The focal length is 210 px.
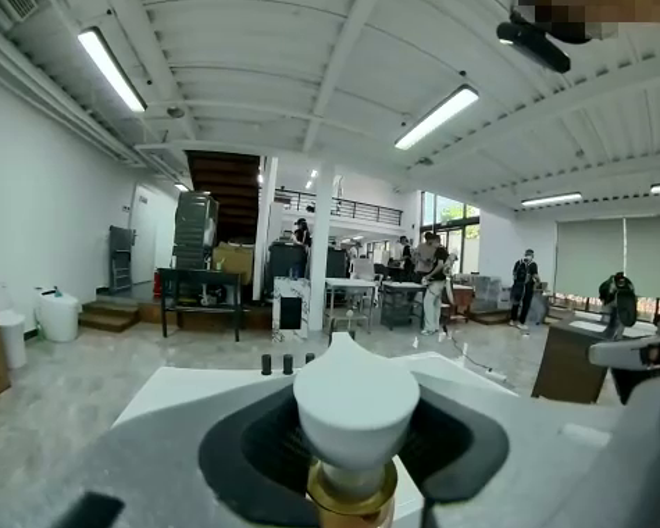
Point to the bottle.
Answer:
[355, 409]

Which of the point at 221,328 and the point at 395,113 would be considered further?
the point at 221,328

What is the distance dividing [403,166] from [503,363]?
3471 millimetres

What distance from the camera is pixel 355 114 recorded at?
7.415 feet

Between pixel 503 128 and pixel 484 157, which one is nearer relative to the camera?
pixel 503 128

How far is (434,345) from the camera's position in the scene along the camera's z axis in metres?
2.633

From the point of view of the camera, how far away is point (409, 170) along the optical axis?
3465 mm

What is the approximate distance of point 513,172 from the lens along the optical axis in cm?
270.9

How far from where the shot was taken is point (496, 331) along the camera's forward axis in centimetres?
316.3

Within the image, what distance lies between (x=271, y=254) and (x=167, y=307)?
1.632 m

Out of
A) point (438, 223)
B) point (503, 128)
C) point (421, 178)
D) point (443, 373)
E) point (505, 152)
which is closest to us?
point (443, 373)

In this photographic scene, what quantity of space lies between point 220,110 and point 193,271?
207.9 cm

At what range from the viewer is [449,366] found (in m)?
0.979

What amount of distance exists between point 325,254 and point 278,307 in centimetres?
105.7

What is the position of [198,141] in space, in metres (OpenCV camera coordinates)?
(-1.944, -1.773, 2.580)

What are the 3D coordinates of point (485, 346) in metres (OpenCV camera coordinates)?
(2.264, 1.226, 2.465)

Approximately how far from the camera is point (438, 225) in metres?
5.427

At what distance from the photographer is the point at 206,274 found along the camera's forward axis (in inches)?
92.03
